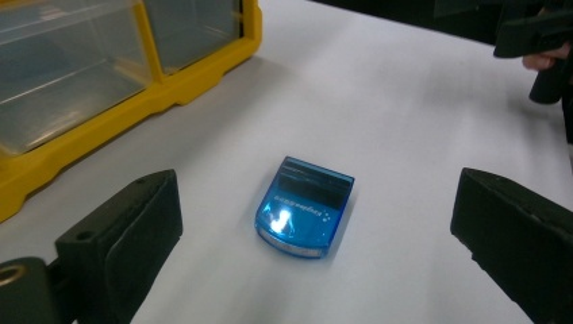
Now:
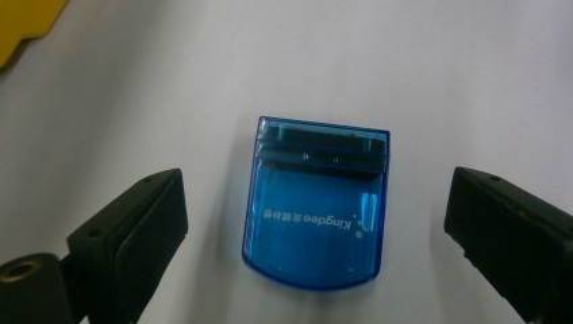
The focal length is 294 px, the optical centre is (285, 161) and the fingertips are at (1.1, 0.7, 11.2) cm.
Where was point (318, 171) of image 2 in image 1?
[310, 188]
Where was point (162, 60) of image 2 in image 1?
[241, 128]
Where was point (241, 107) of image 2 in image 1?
[276, 157]
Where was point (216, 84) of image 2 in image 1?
[266, 145]
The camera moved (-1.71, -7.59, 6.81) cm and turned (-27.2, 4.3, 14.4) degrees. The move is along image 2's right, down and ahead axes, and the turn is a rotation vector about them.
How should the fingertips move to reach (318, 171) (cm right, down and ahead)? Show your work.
Match in image 1: (310, 188)
Lens distortion: small
Corrected for the turn = (310, 188) rotated by (27.2, -4.3, -14.4) degrees = (276, 39)
Parallax in y = 39 - 171 = -132 px
Pixels from centre = 39 - 161 = -122 px
Depth = (focal length * move down - pixels from centre * move ahead) / parallax = (294 * (-7.59) - (-122) * 6.81) / (-132) = (-2231.46 - (-830.82)) / (-132) = -1400.64 / (-132) = 10.6 cm
Right of the camera = (x - centre x) * depth / focal length = (318 - 285) * 10.6 / 294 = 1.2 cm
Down from the camera = (y - centre y) * depth / focal length = (171 - 161) * 10.6 / 294 = 0.4 cm
Offset = (right, down, depth) - fingertips = (1.2, 0.4, 10.6) - (1.1, 0.7, 11.2) = (0.1, -0.3, -0.6) cm
Would the fingertips close on that exact spot? yes
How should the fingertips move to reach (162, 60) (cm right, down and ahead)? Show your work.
Match in image 1: (241, 128)
Lens distortion: small
Corrected for the turn = (241, 128) rotated by (27.2, -4.3, -14.4) degrees = (179, -16)
Parallax in y = -16 - 60 = -76 px
Pixels from centre = -16 - 161 = -177 px
Depth = (focal length * move down - pixels from centre * move ahead) / parallax = (294 * (-7.59) - (-177) * 6.81) / (-76) = (-2231.46 - (-1205.37)) / (-76) = -1026.09 / (-76) = 13.5 cm
Right of the camera = (x - centre x) * depth / focal length = (162 - 285) * 13.5 / 294 = -5.6 cm
Down from the camera = (y - centre y) * depth / focal length = (60 - 161) * 13.5 / 294 = -4.6 cm
Offset = (right, down, depth) - fingertips = (-5.6, -4.6, 13.5) - (1.1, 0.7, 11.2) = (-6.7, -5.3, 2.3) cm
Would the fingertips close on that exact spot? no
